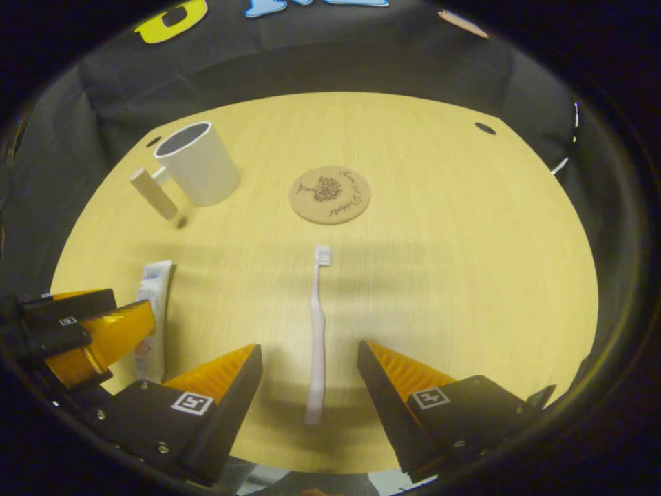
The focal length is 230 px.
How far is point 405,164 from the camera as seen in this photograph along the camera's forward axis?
267 mm

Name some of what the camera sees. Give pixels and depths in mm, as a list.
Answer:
- coaster (330, 194): 236 mm
- desktop (451, 275): 189 mm

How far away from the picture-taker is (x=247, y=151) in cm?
29.9

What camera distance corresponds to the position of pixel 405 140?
304 mm

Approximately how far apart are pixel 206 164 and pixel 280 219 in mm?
104

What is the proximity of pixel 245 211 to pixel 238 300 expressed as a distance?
11.2 centimetres

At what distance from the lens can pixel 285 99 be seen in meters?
0.433

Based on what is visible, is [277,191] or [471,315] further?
[277,191]

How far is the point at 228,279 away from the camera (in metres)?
0.193

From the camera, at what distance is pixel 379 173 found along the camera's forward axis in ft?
0.847

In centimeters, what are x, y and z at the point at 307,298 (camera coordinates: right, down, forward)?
(-1.8, 4.7, 18.3)

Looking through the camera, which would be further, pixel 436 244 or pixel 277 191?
pixel 277 191

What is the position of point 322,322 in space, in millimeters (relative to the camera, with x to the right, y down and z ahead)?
(-5, 66, 171)

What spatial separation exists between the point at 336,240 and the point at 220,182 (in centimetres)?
14.9

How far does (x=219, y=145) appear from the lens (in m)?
0.198

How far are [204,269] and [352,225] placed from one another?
0.503 feet

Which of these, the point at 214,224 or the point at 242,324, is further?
the point at 214,224

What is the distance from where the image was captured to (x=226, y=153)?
0.218 m
